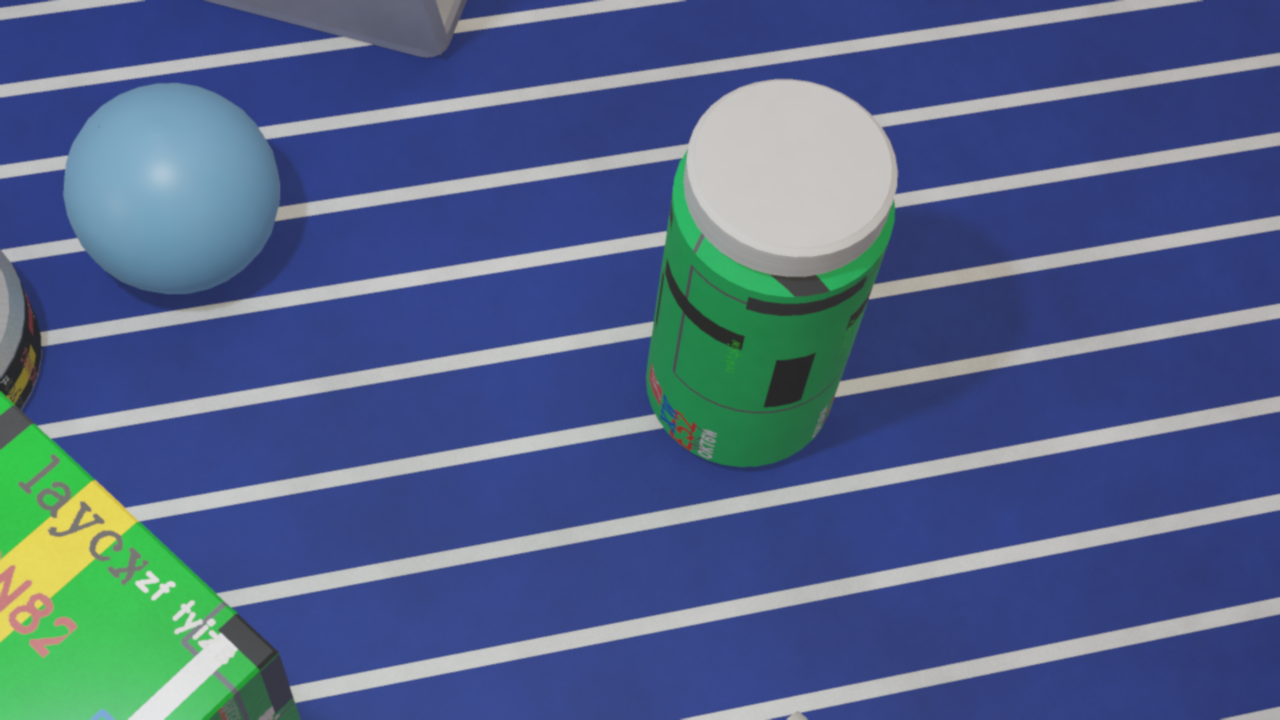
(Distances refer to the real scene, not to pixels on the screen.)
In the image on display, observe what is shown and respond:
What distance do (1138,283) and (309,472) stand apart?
1.010 feet

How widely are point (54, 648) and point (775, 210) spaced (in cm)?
23.7

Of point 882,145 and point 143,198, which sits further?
point 143,198

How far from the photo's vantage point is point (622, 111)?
71.4 centimetres

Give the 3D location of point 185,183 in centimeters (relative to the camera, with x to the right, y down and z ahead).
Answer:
(-14.7, -5.7, 60.9)

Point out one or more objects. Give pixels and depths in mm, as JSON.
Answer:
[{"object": "jar", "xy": [767, 268], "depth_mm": 530}]

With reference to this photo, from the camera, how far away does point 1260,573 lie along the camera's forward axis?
25.26 inches

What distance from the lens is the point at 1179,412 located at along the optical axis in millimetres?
669

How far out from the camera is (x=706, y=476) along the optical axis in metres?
0.645

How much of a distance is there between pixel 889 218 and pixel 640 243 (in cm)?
15.5

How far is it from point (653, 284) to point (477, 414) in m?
0.082

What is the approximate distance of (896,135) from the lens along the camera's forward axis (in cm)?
71.7

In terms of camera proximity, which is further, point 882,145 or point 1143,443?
point 1143,443

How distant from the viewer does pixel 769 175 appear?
53.2 centimetres

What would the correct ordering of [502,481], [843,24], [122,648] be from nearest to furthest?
1. [122,648]
2. [502,481]
3. [843,24]

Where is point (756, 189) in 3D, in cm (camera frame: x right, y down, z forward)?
(3.3, -4.8, 53.0)

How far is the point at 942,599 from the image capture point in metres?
0.630

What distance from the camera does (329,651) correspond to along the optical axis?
0.608 metres
